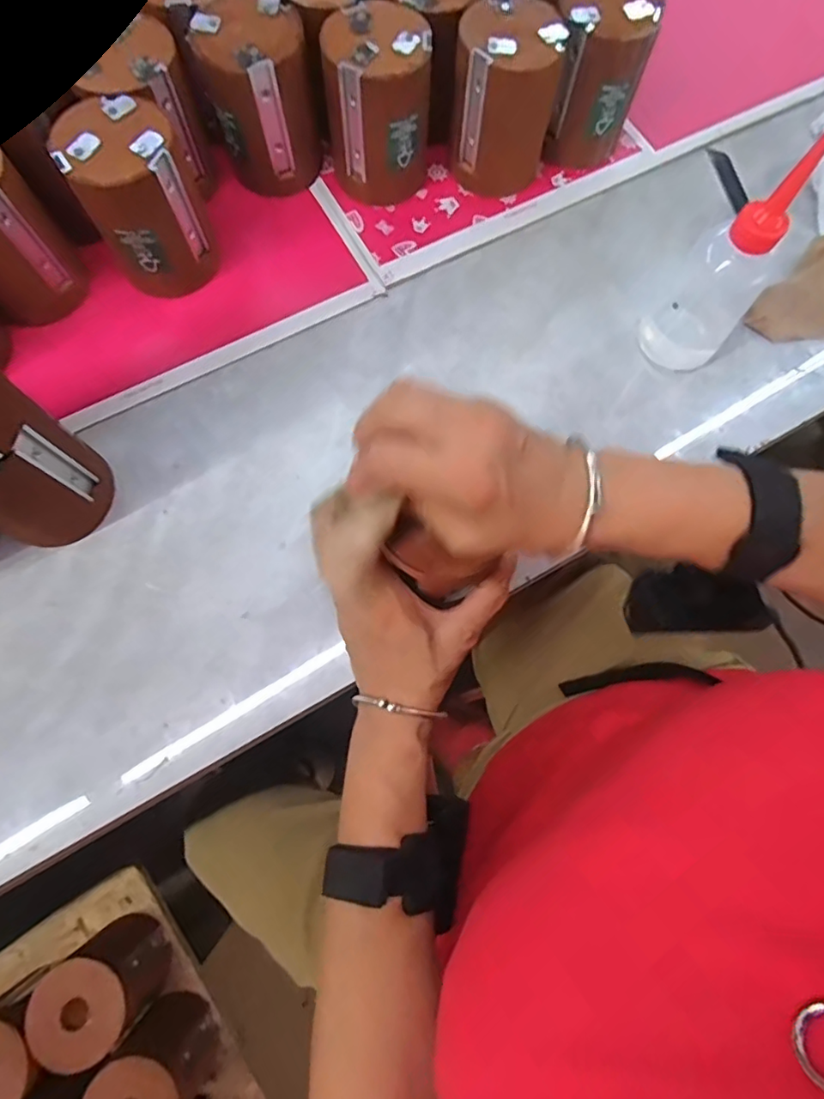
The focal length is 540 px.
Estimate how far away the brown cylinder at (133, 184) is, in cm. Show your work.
Opposite edges: (84, 99), (203, 287)
Real size ~ 16.3 cm
Size in pixels = sqrt((203 - 84)**2 + (287 - 99)**2) = 222 px
Depth = focal length * real size / size in pixels = 540 * 16.3 / 222 = 39.6 cm
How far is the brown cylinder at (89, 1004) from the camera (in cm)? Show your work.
Opposite edges: (32, 1057), (162, 927)
Real size ~ 16.4 cm
Size in pixels = sqrt((162 - 32)**2 + (1057 - 927)**2) = 184 px
Depth = focal length * real size / size in pixels = 540 * 16.4 / 184 = 48.1 cm
